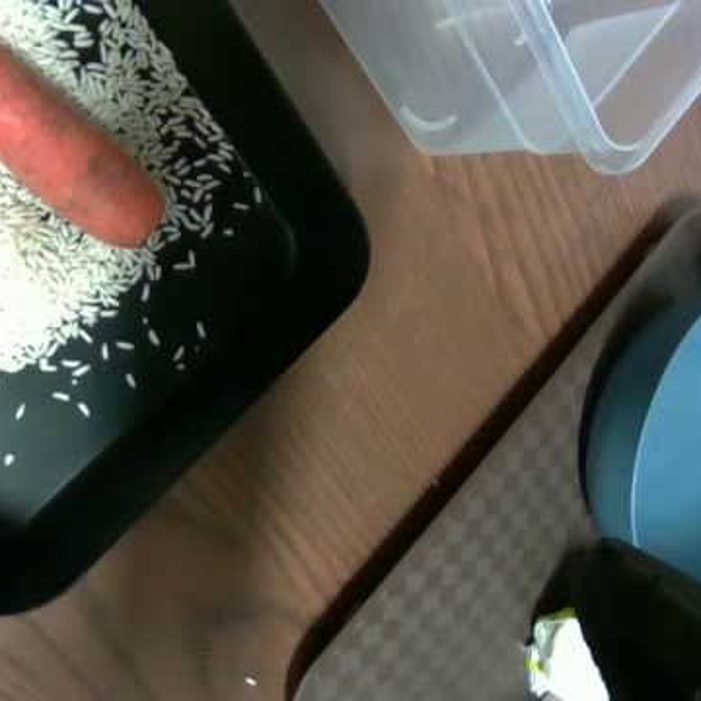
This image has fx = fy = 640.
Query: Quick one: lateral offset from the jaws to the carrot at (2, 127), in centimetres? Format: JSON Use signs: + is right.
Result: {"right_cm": -8.0}
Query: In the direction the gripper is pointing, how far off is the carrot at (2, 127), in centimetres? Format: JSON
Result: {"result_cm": 12.3}
